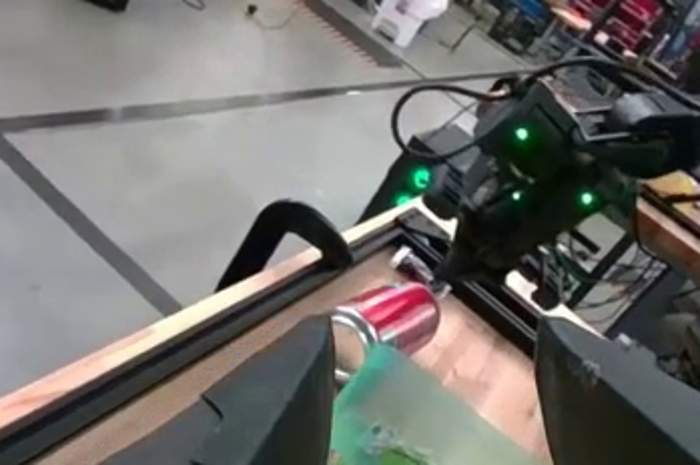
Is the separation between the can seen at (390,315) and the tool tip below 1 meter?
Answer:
Yes.
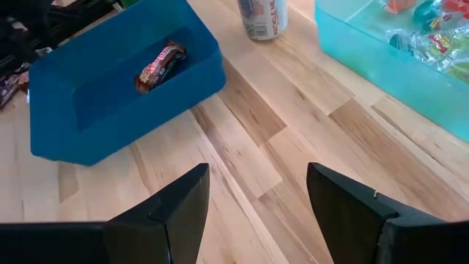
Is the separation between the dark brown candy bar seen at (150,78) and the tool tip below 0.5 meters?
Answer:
Yes.
